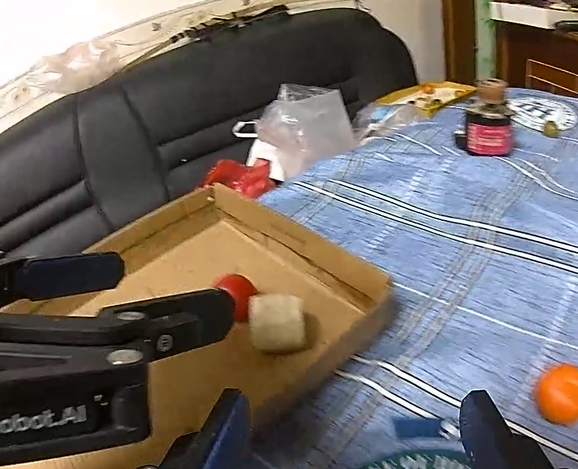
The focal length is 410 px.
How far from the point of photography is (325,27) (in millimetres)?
1149

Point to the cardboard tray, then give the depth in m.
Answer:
(292, 235), 0.296 m

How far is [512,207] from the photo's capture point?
11.45 inches

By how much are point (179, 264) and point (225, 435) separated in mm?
255

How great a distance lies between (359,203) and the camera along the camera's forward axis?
368 mm

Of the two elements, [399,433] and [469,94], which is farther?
[469,94]

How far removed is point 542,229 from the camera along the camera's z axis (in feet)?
0.856

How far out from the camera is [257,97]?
1096 millimetres

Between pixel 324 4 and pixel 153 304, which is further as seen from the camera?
pixel 324 4

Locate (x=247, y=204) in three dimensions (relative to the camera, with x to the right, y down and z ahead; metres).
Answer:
(-0.033, -0.024, 0.330)

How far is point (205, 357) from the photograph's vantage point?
9.70 inches

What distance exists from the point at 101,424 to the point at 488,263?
0.281m

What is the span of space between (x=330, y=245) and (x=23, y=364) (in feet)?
0.700

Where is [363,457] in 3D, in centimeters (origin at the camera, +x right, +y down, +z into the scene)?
(3.5, 11.1, 18.1)

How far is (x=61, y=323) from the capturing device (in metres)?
0.092

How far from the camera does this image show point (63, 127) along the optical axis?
93.3 centimetres

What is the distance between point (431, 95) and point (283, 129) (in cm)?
65.3

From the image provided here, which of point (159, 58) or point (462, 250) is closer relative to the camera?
point (462, 250)
